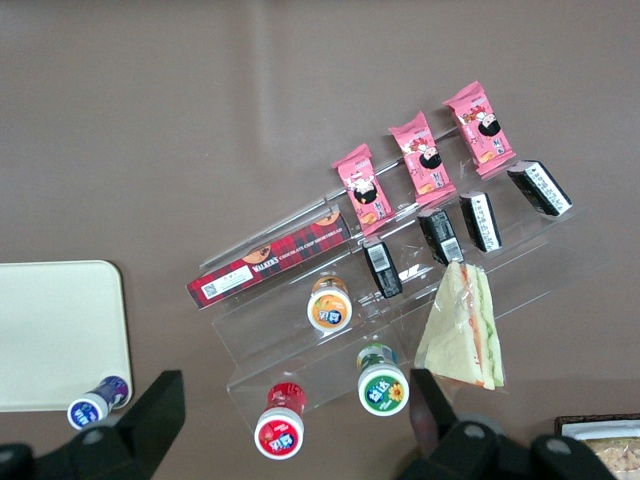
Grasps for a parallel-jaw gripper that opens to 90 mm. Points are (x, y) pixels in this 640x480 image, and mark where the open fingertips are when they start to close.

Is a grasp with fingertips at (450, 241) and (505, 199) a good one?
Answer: No

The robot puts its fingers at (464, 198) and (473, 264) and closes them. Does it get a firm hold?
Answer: No

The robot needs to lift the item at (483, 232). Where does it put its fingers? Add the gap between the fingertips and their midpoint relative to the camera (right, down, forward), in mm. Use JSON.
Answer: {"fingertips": [[473, 186], [482, 253]], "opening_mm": 90, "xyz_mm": [204, -27, 509]}

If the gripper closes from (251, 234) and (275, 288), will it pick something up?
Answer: Yes

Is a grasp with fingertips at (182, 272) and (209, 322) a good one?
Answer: No

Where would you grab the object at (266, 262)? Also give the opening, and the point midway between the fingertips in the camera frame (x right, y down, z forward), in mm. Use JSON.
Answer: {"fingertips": [[261, 238], [280, 277]], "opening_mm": 63, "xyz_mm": [-77, 26, 560]}

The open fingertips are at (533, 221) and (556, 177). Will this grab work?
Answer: Yes

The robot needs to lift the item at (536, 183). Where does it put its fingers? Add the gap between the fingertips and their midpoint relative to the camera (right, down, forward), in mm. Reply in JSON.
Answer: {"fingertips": [[512, 195], [554, 175]], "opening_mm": 60, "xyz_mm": [275, -72, 503]}

